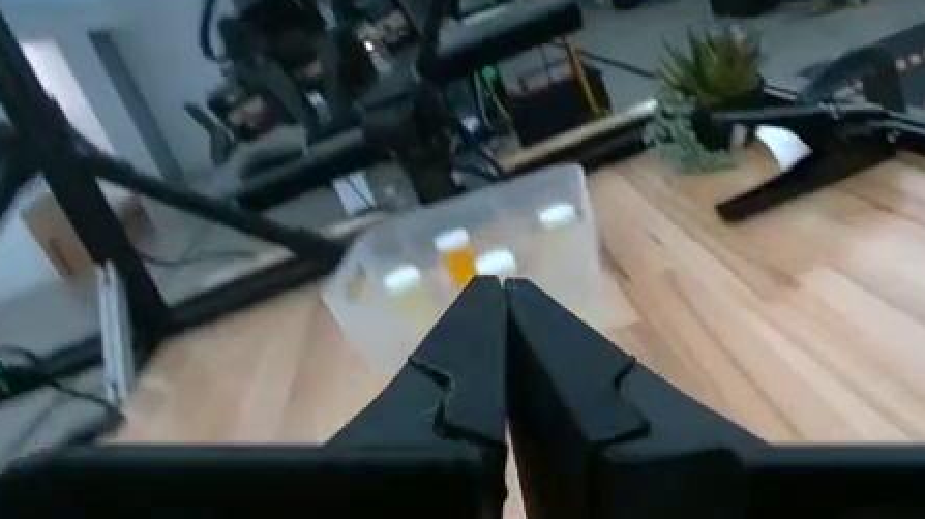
Between the green plant seen at (708, 73) and the bottle cap seen at (557, 216), which is further from where the shot was taken? Reply in plain English.
Ranking the bottle cap seen at (557, 216) and the green plant seen at (708, 73) by depth, the farther comes out as the green plant.
Planning a pinch grasp on the green plant seen at (708, 73): how wide is it, in mm? Reply in plain English.
The green plant seen at (708, 73) measures 86 mm across.
The white cap seen at (452, 238) is how far from the camera, in mm? Reply in plain English.
In this image, the depth of the white cap seen at (452, 238) is roughly 536 mm.
